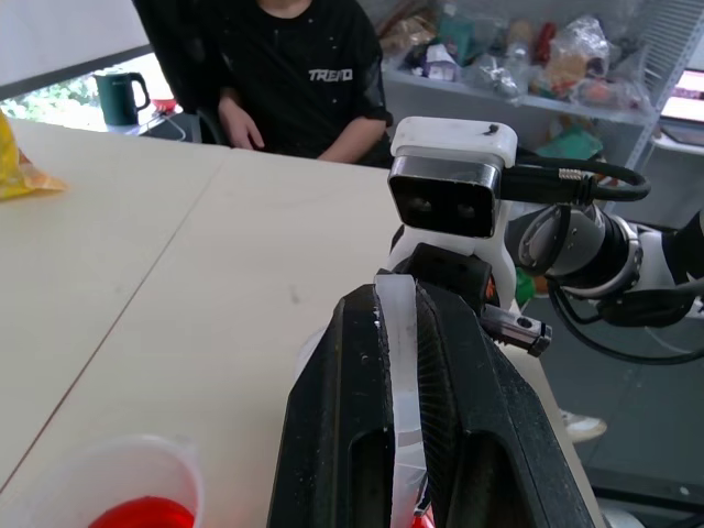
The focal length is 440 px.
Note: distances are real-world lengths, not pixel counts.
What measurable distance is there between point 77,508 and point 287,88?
0.93 meters

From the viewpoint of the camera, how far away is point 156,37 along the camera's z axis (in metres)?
0.90

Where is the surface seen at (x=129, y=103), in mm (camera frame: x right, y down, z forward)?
(-722, -530, 1386)

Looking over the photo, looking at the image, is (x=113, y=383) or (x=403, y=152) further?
(x=113, y=383)

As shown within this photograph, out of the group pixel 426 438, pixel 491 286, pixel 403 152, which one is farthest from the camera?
pixel 491 286

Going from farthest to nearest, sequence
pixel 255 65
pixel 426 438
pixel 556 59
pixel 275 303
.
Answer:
1. pixel 556 59
2. pixel 255 65
3. pixel 275 303
4. pixel 426 438

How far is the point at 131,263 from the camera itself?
0.43m

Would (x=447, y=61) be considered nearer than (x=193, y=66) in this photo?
No

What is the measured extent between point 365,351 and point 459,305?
23 millimetres

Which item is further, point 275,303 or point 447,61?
point 447,61

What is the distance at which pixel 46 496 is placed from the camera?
7.54 inches

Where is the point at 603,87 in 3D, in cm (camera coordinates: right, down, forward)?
(79.2, -57.1, 135.4)

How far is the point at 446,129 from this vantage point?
16.1cm

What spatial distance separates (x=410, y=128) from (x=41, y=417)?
1.012 feet

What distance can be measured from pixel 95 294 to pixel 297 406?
39.2 cm

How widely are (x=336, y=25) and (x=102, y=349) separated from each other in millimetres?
840

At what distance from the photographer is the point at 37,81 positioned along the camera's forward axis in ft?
3.16

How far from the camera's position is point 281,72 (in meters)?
0.95

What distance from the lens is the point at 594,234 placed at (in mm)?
284

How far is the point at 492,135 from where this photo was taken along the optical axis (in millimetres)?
155

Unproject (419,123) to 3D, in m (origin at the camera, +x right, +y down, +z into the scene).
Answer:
(0.026, -0.055, 0.166)

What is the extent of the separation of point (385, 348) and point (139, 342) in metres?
0.34

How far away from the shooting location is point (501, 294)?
0.22 m
